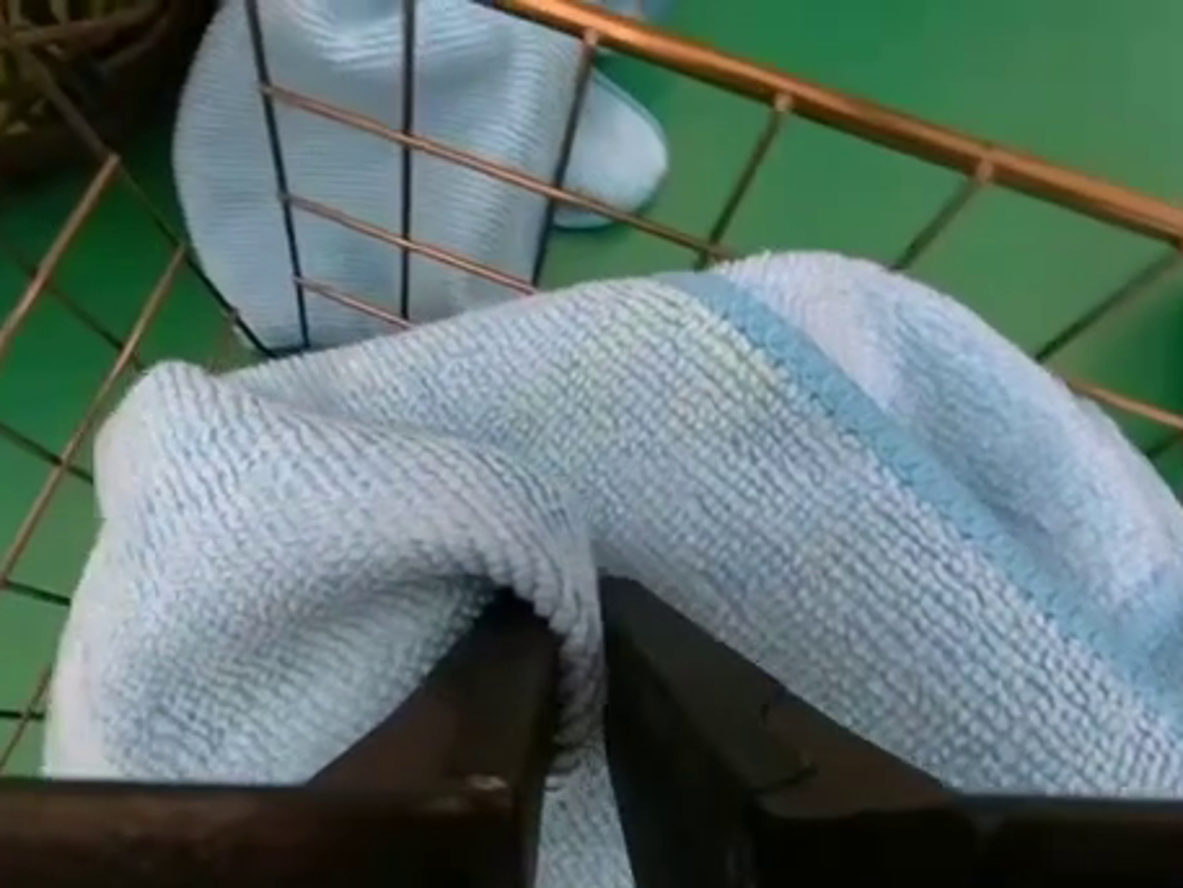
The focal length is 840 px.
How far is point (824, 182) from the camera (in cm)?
27.2
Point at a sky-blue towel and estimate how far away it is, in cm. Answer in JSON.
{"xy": [855, 493], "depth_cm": 9.7}
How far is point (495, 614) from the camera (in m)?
0.093
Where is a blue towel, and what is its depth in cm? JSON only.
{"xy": [560, 594], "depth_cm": 8.8}
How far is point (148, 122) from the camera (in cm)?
25.2
